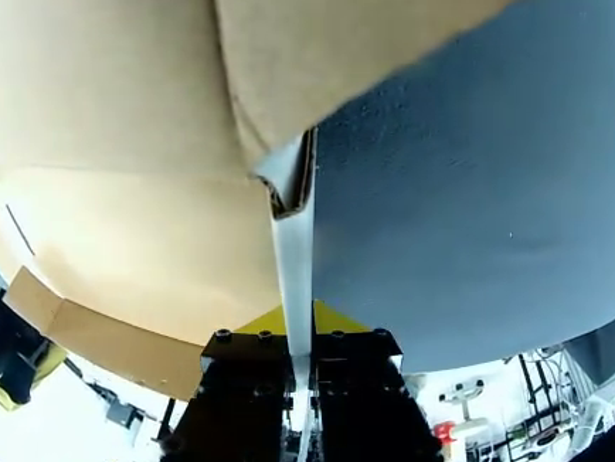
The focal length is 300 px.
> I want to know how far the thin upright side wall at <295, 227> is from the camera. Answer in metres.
0.055
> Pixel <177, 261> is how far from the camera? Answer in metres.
0.114
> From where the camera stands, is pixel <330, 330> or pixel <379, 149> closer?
pixel <330, 330>
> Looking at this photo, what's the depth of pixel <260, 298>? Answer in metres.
0.122
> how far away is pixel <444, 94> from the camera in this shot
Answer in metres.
0.107
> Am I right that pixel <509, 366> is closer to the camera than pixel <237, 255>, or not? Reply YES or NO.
NO
